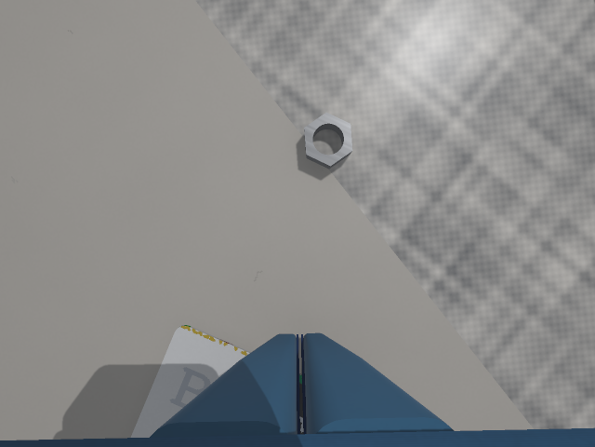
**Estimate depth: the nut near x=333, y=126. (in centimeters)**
It's 10.5 cm away.

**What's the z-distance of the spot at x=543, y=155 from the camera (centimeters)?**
Looks like 10.9 cm.

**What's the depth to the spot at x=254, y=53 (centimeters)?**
Maybe 11.1 cm.

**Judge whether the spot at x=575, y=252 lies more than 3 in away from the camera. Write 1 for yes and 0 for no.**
1

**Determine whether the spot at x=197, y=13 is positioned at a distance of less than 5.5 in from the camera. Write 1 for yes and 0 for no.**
1

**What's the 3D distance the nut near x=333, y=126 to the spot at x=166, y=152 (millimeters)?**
That's roughly 50 mm.

